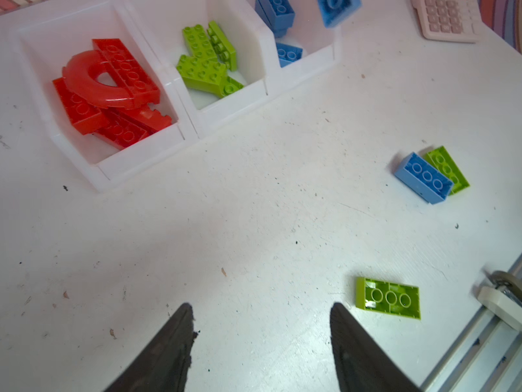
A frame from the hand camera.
**Can you tell whether the loose blue brick at 423,178 is broader than 3.1 cm?
1: Yes 2: No**
1: Yes

**Which sits further from the lens, the loose blue brick at 423,178 or the lone green brick at 387,298?
1: the loose blue brick 2: the lone green brick**
1: the loose blue brick

